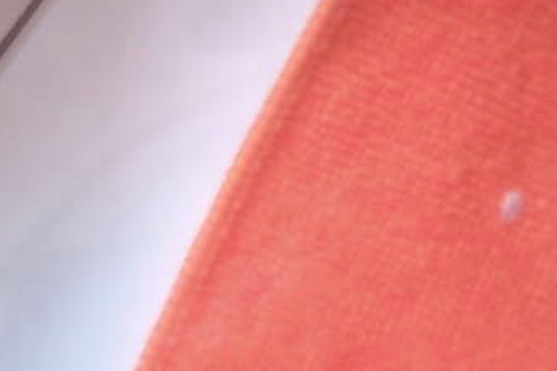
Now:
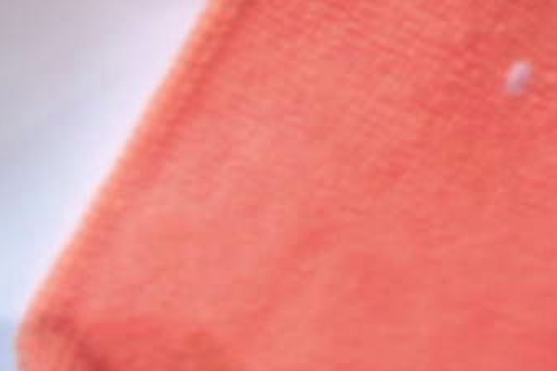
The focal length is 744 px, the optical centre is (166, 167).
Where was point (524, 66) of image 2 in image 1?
[516, 195]
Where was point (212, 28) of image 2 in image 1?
[240, 178]
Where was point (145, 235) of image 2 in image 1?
[192, 363]
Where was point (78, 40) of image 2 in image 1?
[123, 183]
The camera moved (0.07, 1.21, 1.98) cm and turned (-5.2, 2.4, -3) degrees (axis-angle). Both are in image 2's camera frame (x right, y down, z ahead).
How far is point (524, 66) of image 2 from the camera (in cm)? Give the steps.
In image 1: (516, 195)
Lens distortion: small
Without the rotation = (516, 195) rotated by (5.2, -2.4, 3) degrees = (478, 145)
Disparity in y = 145 - 66 = 79 px
Pixels from centre = 145 - 167 = -22 px
Depth = (focal length * move down - pixels from centre * move ahead) / disparity = (744 * 1.21 - (-22) * 1.98) / 79 = (900.24 - (-43.56)) / 79 = 943.8 / 79 = 11.9 cm
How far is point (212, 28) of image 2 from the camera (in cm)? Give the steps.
In image 1: (240, 178)
Lens distortion: small
Without the rotation = (240, 178) rotated by (5.2, -2.4, 3) degrees = (210, 114)
Disparity in y = 114 - 28 = 86 px
Pixels from centre = 114 - 167 = -53 px
Depth = (focal length * move down - pixels from centre * move ahead) / disparity = (744 * 1.21 - (-53) * 1.98) / 86 = (900.24 - (-104.94)) / 86 = 1005.18 / 86 = 11.7 cm
